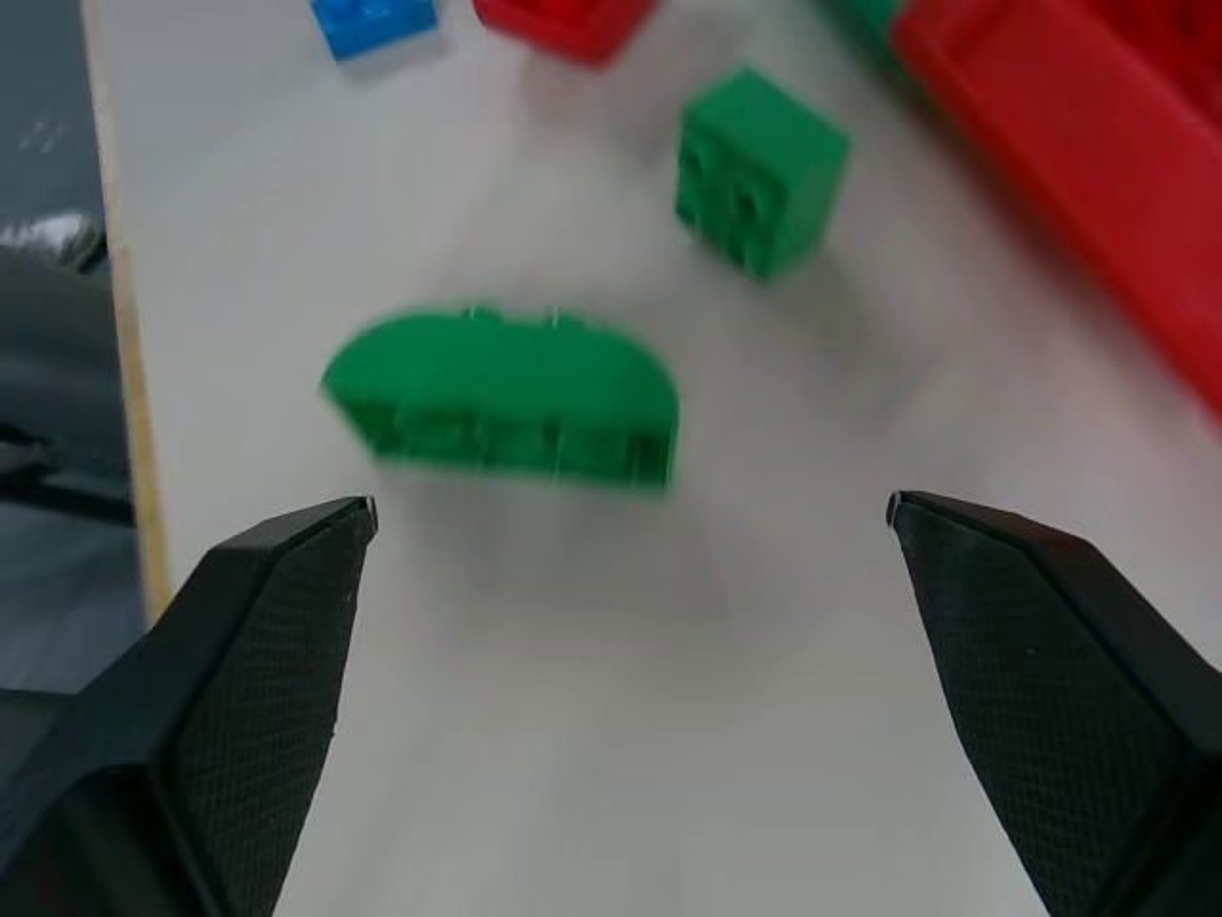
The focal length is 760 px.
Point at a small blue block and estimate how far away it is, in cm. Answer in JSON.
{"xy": [358, 27], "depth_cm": 21.0}
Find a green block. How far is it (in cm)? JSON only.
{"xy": [760, 161], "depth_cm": 15.5}
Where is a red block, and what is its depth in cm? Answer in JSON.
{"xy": [587, 29], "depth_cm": 19.0}
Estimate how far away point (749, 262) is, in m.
0.17
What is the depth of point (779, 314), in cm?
17.4
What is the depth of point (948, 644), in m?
0.09
